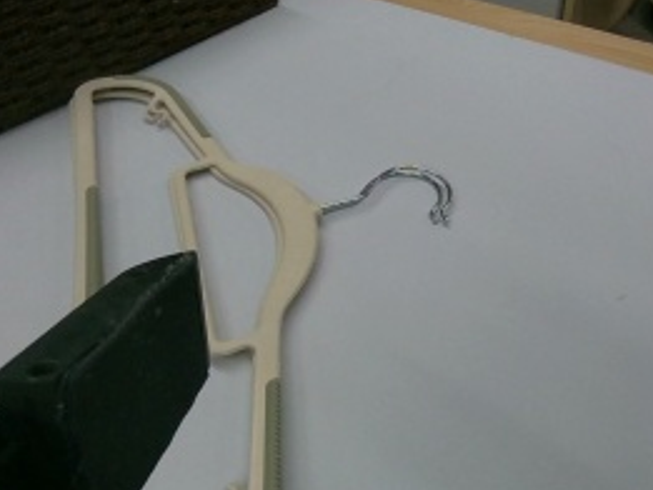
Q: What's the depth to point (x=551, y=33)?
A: The camera is 0.488 meters from point (x=551, y=33).
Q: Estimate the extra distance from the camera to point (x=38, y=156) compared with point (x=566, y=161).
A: Point (x=38, y=156) is 0.075 meters farther back.
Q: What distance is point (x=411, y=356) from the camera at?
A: That's 0.246 meters.
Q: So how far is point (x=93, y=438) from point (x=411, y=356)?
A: Approximately 0.192 meters.
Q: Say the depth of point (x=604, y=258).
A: The depth is 0.268 meters.
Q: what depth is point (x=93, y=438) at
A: It's 0.068 meters away.
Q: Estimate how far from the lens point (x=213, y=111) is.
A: That's 0.419 meters.
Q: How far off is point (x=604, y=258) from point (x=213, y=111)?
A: About 0.293 meters.
